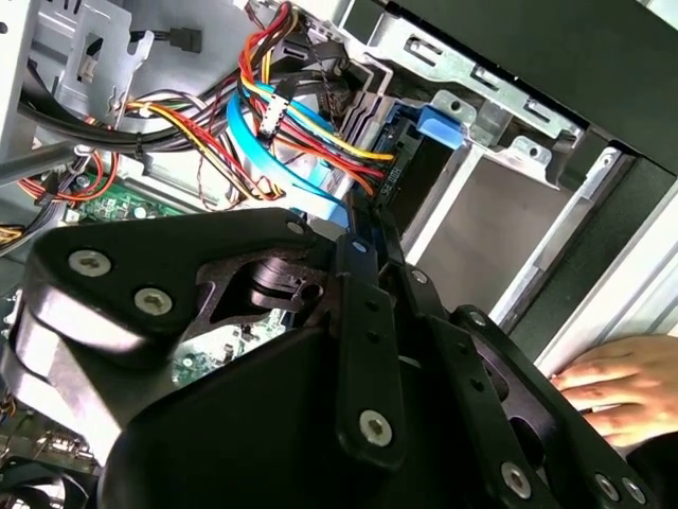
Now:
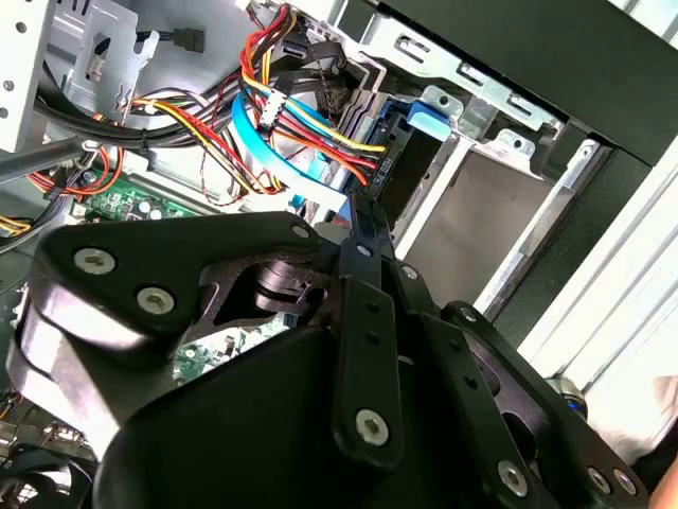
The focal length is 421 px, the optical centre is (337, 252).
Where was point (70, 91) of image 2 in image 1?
[61, 94]
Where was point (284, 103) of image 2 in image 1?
[286, 109]
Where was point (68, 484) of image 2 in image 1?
[62, 497]
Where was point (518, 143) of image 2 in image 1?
[534, 151]
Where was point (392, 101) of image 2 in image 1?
[400, 105]
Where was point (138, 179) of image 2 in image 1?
[133, 184]
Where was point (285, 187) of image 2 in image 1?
[285, 193]
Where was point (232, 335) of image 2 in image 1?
[231, 343]
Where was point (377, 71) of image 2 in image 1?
[383, 73]
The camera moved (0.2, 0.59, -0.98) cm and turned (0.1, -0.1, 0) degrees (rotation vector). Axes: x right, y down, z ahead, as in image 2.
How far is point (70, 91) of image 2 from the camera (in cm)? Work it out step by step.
In image 1: (61, 94)
Lens distortion: small
Without the rotation = (61, 94) rotated by (-0.1, 0.1, 0) degrees = (62, 95)
Shift in x = 62 - 70 = -8 px, too small to triangulate
Depth ≈ 24.0 cm
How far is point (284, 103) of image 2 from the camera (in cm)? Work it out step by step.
In image 1: (286, 109)
Lens distortion: small
Without the rotation = (286, 109) rotated by (-0.1, 0.1, 0) degrees = (287, 110)
Shift in y = 110 - 103 = 7 px, too small to triangulate
Depth ≈ 15.3 cm
